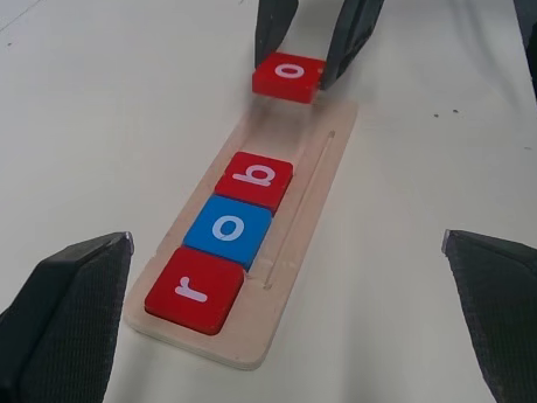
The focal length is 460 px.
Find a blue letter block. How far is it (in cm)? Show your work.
Location: (230, 227)
Edges: (198, 216), (261, 241)
Size in the image = √((261 − 198)² + (241 − 216)²) = 68 px
True size ≈ 3.2 cm
Depth = focal length × true size / size in the image = 460 × 3.2 / 68 = 21.6 cm
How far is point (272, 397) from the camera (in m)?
0.169
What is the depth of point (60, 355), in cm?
6.7
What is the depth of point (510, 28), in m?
0.333
